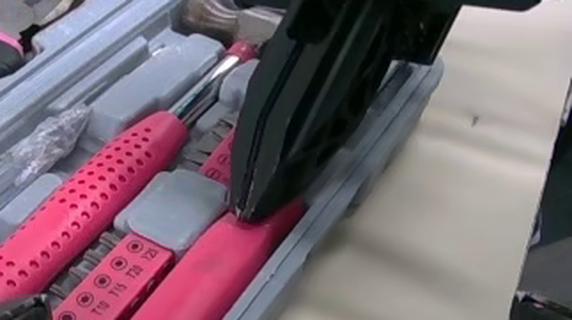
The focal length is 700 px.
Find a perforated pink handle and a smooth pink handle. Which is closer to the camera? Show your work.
Perforated pink handle: at (82, 214), depth ≈ 21.2 cm
Smooth pink handle: at (190, 301), depth ≈ 18.6 cm
Comparison: 18.6 < 21.2
Closer to the camera: smooth pink handle
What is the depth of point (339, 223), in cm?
22.1
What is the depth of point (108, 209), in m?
0.216
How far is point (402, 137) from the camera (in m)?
0.242
